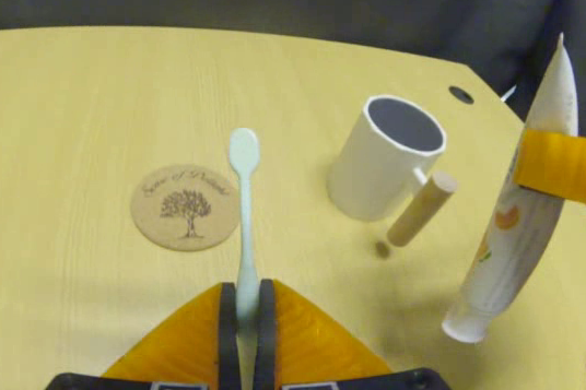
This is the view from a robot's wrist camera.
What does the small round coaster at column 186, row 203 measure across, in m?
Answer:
0.096m
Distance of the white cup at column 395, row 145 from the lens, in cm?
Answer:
26.3cm
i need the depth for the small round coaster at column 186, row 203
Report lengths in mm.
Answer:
300mm
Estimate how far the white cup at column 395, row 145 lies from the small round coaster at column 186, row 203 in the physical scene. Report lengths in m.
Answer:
0.185m
